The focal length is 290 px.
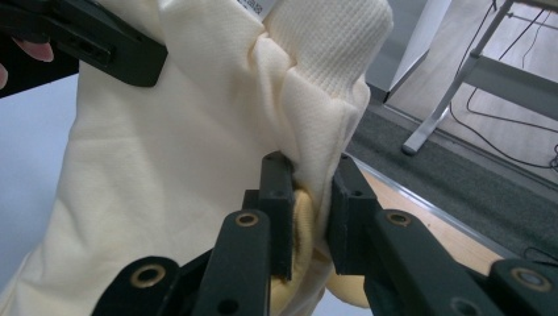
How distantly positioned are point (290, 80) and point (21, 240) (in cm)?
33.3

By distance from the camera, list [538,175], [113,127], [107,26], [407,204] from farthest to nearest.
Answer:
[538,175] > [407,204] > [113,127] > [107,26]

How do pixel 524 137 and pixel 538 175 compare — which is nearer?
pixel 538 175

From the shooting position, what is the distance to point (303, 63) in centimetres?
8.2

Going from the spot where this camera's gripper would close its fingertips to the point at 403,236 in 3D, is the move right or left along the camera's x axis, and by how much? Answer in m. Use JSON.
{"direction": "right", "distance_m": 0.019}

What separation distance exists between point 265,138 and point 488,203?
1.464m

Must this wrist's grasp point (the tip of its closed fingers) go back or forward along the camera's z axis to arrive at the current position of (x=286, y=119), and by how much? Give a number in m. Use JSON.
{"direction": "back", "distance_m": 0.027}

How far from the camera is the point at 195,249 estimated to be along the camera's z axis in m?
0.140

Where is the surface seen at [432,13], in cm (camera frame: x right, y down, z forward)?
(86.7, -81.0, 159.9)

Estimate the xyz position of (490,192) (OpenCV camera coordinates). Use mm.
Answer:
(946, 158, 1268)

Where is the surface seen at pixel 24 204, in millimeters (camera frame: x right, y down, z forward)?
(-268, 50, 300)

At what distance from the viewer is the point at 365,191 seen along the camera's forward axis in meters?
0.076

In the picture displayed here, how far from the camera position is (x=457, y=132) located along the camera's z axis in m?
1.535

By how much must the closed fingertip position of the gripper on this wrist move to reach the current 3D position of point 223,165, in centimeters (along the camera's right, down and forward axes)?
(-3.2, -0.3, 0.6)

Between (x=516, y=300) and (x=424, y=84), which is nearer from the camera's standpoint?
(x=516, y=300)

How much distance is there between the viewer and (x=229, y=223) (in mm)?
67

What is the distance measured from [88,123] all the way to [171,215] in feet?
0.194

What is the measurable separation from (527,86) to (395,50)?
597 millimetres

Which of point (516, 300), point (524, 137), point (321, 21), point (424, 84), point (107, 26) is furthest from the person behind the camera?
point (424, 84)

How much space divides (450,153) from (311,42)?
158.2 centimetres

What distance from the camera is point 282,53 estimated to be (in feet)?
0.278

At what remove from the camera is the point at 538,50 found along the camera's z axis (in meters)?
2.165

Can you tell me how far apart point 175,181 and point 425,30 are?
1.963 meters

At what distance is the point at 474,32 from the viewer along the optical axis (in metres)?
2.566

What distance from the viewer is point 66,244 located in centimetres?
16.3

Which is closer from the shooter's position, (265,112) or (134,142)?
(265,112)

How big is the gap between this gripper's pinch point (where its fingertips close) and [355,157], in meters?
1.264
